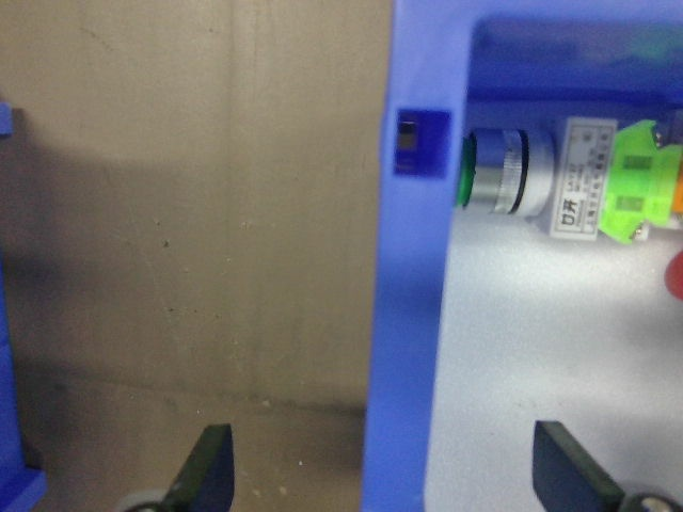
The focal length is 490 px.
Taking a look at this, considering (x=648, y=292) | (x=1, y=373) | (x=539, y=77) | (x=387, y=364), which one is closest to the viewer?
(x=387, y=364)

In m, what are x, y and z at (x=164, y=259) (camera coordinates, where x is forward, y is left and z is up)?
(0.230, 0.084, -0.002)

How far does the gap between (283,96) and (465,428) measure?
163 mm

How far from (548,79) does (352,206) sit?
101 mm

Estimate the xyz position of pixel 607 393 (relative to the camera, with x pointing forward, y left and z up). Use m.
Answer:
(0.207, -0.110, -0.058)

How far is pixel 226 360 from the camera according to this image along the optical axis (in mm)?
240

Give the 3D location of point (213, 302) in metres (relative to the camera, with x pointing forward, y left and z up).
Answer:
(0.233, 0.062, -0.022)

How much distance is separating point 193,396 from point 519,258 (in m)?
0.169

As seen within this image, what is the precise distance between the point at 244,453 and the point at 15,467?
124 mm

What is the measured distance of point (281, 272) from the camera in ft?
0.741

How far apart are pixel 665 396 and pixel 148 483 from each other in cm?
25.4

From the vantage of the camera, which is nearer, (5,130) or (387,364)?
(387,364)

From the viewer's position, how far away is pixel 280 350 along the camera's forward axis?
0.774 feet

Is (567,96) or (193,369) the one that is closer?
(567,96)

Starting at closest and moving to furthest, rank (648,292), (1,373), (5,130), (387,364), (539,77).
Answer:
(387,364) → (539,77) → (648,292) → (5,130) → (1,373)

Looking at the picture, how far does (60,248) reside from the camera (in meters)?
0.233

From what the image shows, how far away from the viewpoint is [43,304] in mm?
242

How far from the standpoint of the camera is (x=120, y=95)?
21.2 cm

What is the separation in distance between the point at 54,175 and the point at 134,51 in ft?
0.224

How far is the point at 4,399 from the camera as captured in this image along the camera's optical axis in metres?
0.248

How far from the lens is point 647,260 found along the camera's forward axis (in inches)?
7.51

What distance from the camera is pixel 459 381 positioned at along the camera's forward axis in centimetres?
21.2

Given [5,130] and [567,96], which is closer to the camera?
[567,96]
